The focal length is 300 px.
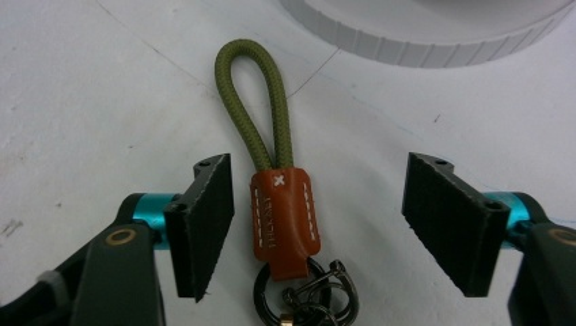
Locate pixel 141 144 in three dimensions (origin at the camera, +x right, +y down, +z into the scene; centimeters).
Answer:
(-6.5, -0.8, 13.2)

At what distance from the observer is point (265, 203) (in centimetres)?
10.8

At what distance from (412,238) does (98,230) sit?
127 millimetres

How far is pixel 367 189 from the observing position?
0.393ft

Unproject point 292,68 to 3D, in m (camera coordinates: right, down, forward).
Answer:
(0.002, -0.044, 0.138)

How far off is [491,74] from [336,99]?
0.230ft

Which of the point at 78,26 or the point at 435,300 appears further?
the point at 78,26

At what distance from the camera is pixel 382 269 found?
0.363 ft

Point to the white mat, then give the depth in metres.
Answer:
(87, 102), 0.140 metres

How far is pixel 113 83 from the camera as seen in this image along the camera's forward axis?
0.143 meters

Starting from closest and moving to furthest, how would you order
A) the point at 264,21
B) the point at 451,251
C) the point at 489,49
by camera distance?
the point at 451,251
the point at 489,49
the point at 264,21

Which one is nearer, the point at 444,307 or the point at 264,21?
the point at 444,307

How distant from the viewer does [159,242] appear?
0.223 ft

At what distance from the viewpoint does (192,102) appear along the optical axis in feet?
0.449

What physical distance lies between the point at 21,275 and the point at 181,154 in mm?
79

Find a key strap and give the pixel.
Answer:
[281,204]

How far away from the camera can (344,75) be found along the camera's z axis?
0.136 metres

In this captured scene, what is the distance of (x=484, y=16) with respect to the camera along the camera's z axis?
12.4 centimetres
